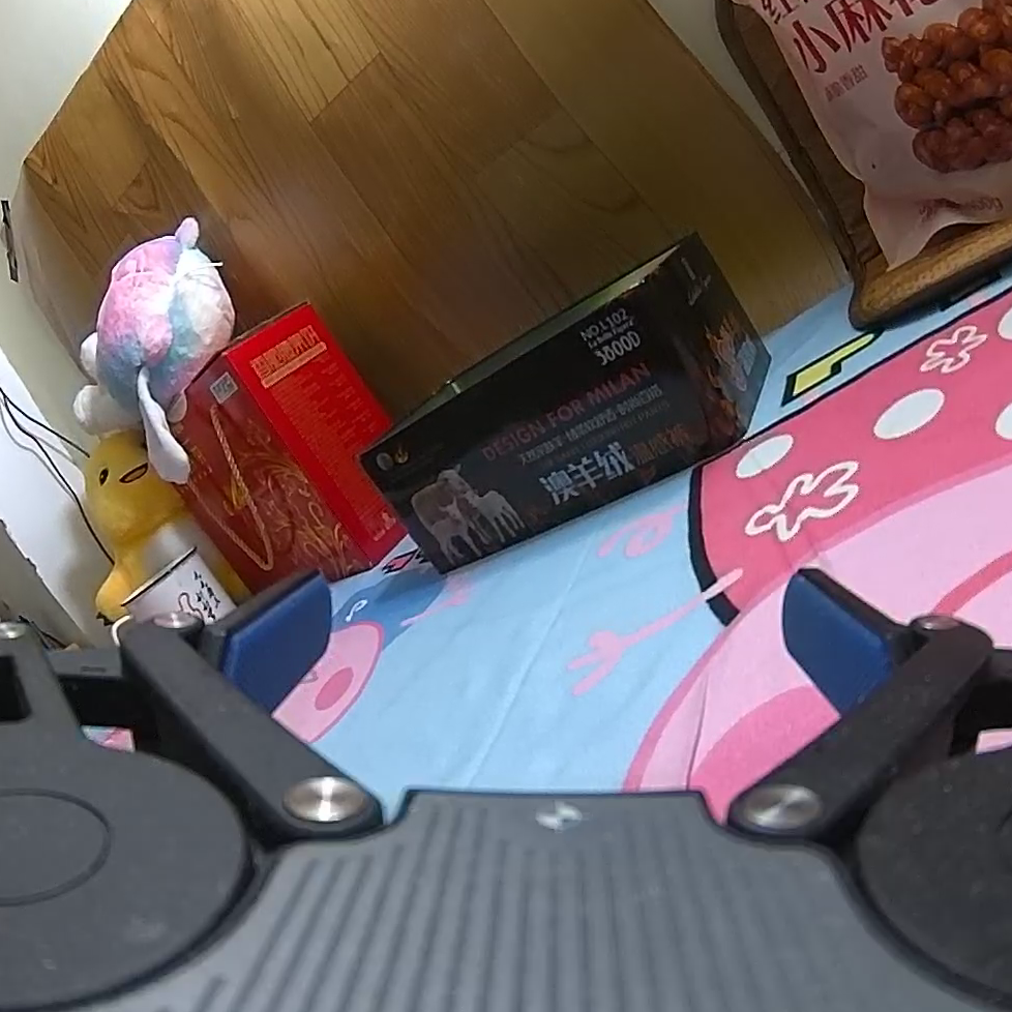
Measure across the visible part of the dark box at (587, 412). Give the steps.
Actual size: about 21.3 cm
Edge pixels: (404, 521), (747, 318)
Size in the image = sqrt((747 - 404)^2 + (521 - 318)^2) = 399 px
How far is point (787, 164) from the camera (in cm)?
45.8
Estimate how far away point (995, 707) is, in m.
0.078
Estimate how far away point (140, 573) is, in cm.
62.8
